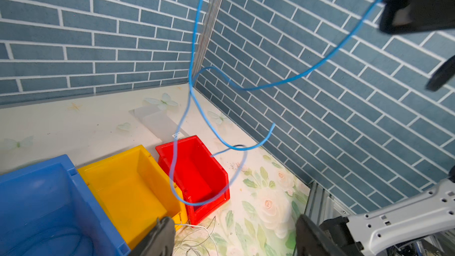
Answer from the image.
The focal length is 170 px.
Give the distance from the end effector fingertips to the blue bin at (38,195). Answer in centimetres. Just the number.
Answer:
33.8
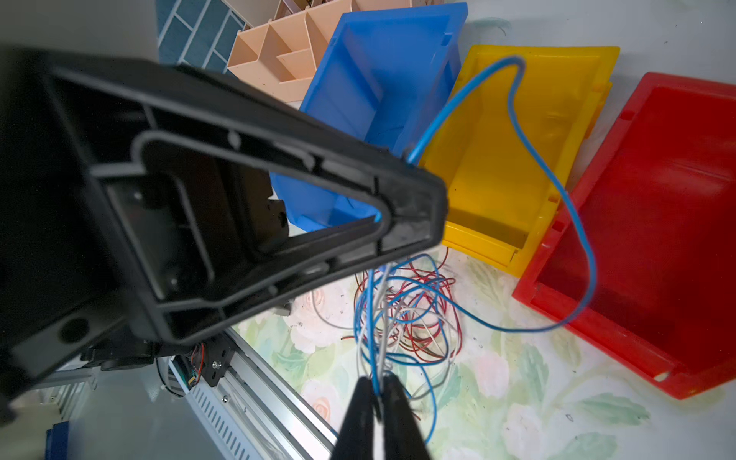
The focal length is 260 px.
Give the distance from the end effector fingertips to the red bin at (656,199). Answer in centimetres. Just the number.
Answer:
29.9
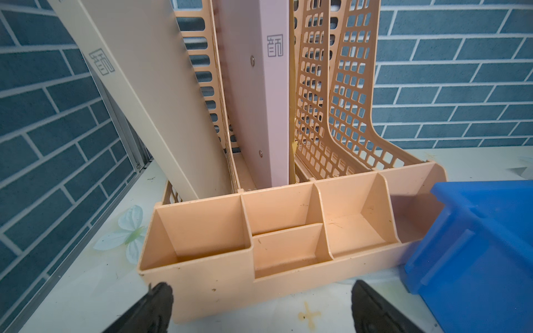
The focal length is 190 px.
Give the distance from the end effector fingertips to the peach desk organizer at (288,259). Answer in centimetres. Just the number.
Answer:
13.0
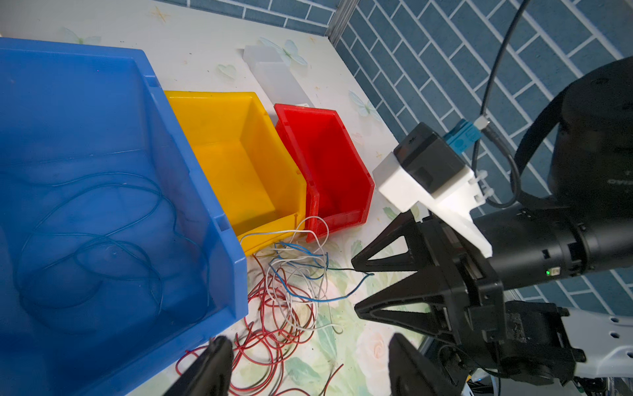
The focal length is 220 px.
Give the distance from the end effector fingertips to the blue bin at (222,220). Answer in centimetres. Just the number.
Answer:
10.9
